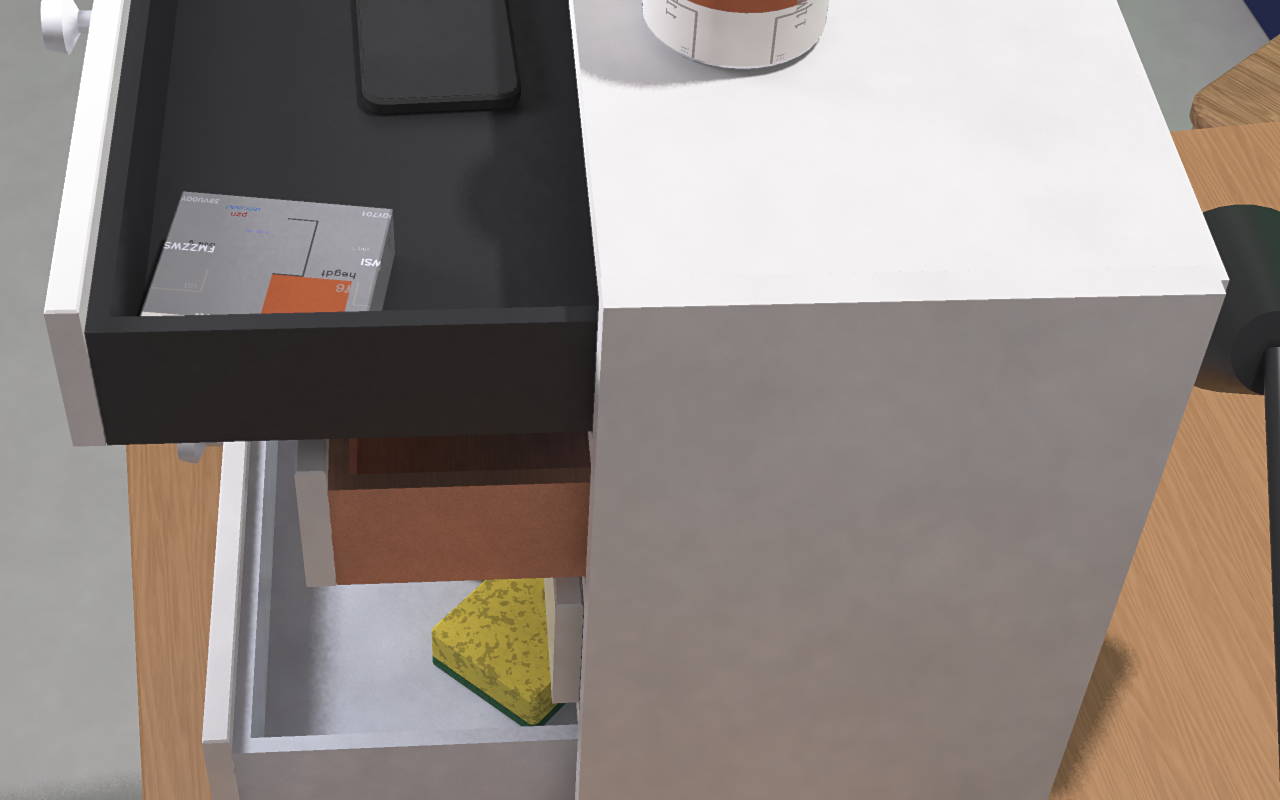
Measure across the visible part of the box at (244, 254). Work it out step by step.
Actual span ≈ 9.1 cm
Endpoints: (161, 254), (394, 254)
Span in the image = 394 - 161 = 233 px
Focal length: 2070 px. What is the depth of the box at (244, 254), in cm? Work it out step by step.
Distance = focal length × actual span / span in the image = 2070 × 9.1 / 233 = 80.8 cm
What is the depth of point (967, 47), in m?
0.829
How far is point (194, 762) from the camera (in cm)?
112.1
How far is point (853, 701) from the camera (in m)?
0.902
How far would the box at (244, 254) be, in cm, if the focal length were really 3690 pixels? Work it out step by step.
Distance = focal length × actual span / span in the image = 3690 × 9.1 / 233 = 144.1 cm
